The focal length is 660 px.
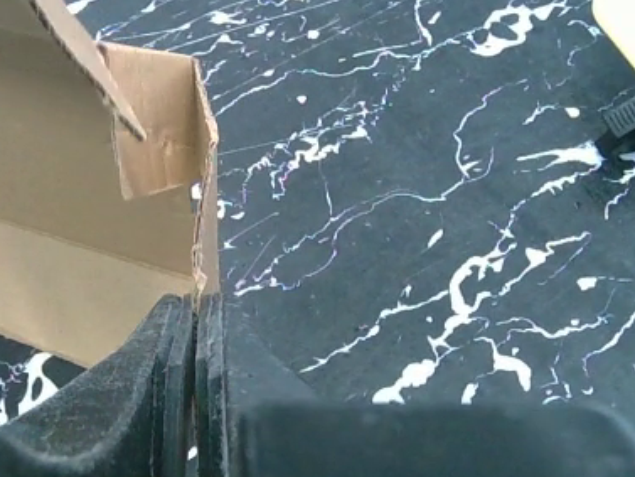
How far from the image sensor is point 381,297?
27.1cm

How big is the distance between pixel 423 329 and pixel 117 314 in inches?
4.73

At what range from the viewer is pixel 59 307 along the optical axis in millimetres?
264

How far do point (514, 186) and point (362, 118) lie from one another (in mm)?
77

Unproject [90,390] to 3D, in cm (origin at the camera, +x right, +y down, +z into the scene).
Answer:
(-3.1, 2.0, 8.6)

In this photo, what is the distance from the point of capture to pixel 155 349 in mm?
105

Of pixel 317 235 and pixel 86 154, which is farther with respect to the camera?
pixel 317 235

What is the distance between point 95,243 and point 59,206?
2.1cm

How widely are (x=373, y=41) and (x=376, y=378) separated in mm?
187

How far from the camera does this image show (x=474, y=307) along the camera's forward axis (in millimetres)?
267

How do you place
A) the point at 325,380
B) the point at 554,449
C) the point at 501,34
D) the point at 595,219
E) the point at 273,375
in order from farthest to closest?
the point at 501,34 → the point at 595,219 → the point at 325,380 → the point at 273,375 → the point at 554,449

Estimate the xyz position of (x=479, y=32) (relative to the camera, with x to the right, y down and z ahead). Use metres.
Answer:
(0.082, -0.106, 0.353)

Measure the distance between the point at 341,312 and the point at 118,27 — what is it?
22.5 cm

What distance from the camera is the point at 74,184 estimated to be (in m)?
0.242

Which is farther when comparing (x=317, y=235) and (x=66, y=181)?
(x=317, y=235)

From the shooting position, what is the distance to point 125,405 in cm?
8.1

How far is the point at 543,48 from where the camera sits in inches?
13.55

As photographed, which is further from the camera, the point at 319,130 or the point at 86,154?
the point at 319,130

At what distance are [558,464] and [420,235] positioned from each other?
0.835ft

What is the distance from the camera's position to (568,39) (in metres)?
0.347

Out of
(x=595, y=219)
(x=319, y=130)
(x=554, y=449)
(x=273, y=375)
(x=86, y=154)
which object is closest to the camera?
(x=554, y=449)

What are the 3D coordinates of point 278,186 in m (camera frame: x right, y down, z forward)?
(-0.018, -0.024, 0.305)

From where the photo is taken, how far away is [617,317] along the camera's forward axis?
262 millimetres
